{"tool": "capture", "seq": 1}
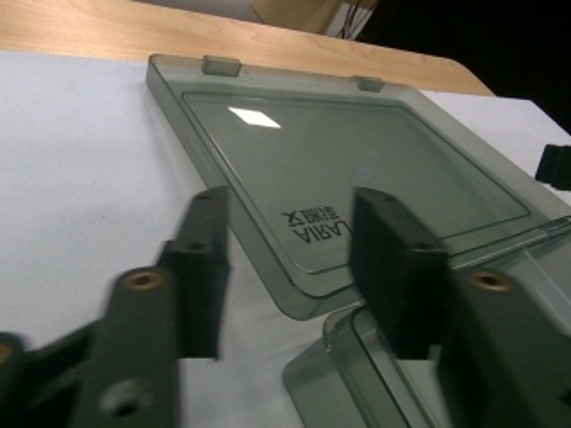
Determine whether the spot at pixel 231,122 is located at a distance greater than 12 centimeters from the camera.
Yes.
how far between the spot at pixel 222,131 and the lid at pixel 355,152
approx 7.9 centimeters
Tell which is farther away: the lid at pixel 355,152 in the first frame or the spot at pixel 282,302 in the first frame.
Looks like the lid at pixel 355,152 in the first frame.
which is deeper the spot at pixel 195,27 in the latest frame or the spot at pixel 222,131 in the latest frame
The spot at pixel 195,27 in the latest frame lies farther out.
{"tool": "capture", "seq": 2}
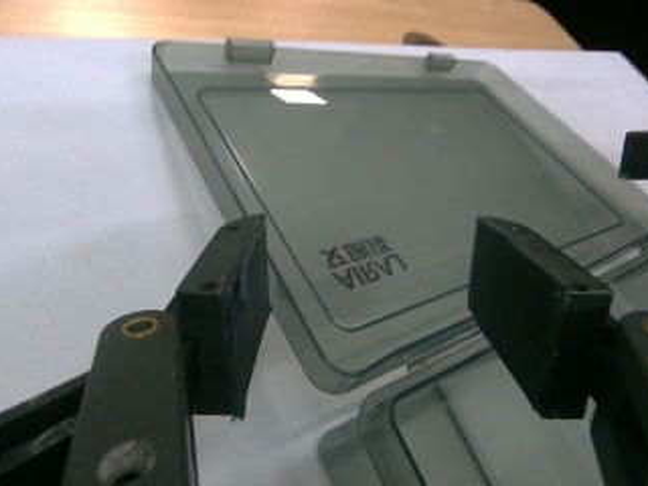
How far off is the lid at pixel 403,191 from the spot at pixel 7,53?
Close to 14.8 centimeters.
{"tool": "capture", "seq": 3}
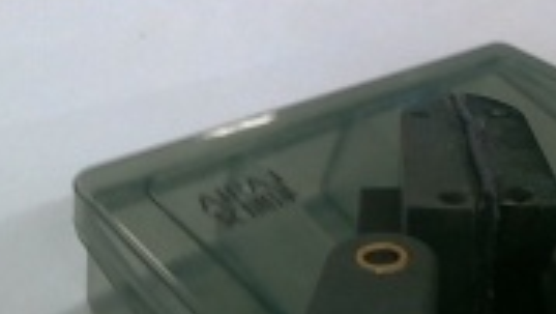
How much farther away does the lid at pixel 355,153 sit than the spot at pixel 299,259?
The lid at pixel 355,153 is 3.8 centimeters farther back.
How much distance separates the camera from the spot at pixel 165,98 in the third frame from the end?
It's about 16.8 centimeters away.
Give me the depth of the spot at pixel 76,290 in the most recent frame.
Depth: 20.7 centimeters.
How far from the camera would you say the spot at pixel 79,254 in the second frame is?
Maybe 11.7 centimeters.
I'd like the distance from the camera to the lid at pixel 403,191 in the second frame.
Roughly 18.3 centimeters.
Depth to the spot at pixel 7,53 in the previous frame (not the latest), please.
Roughly 14.1 centimeters from the viewpoint.
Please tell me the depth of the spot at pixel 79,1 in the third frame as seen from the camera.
31.8 centimeters from the camera.
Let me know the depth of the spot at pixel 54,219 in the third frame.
Approximately 22.5 centimeters.
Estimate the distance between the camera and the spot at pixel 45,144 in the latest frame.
Approximately 24.8 centimeters.
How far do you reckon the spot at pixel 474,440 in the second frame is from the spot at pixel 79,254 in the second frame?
Just about 12.7 centimeters.
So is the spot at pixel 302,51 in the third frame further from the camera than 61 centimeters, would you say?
No.
